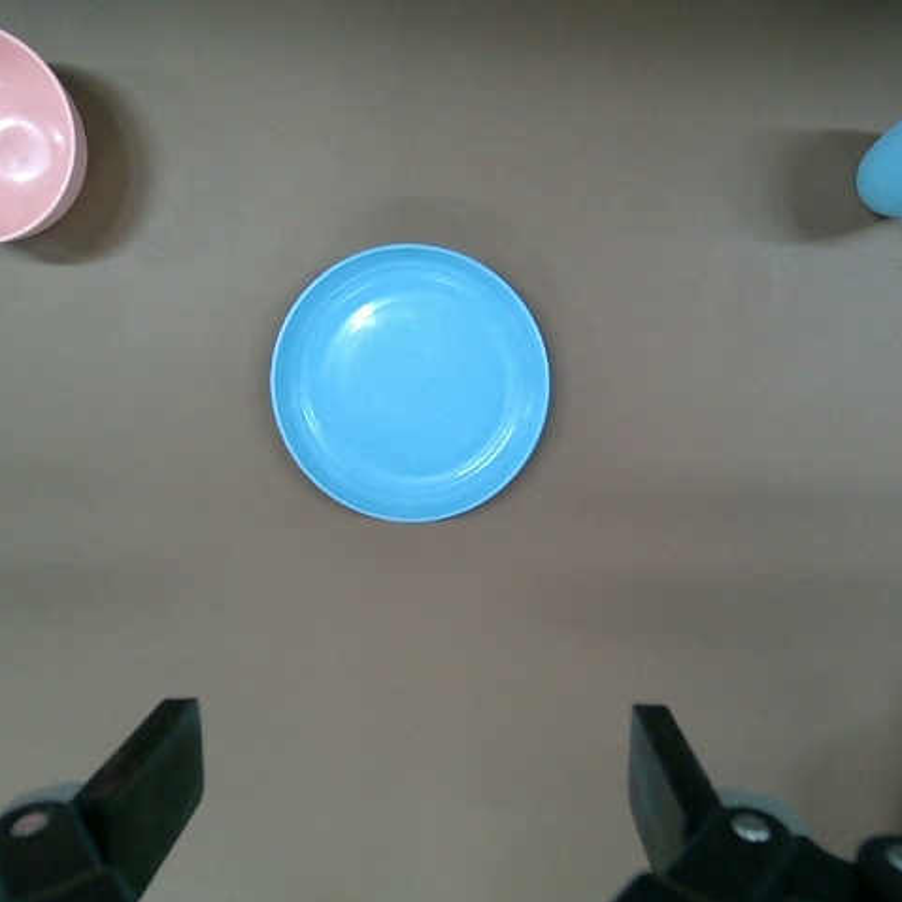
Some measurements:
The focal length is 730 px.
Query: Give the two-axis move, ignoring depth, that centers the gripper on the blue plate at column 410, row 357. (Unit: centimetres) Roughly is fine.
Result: 3 to the left; 9 up
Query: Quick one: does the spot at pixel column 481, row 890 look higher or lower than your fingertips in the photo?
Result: lower
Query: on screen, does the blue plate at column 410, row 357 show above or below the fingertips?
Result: above
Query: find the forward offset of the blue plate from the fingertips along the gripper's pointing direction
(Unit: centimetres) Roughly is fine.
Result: 39
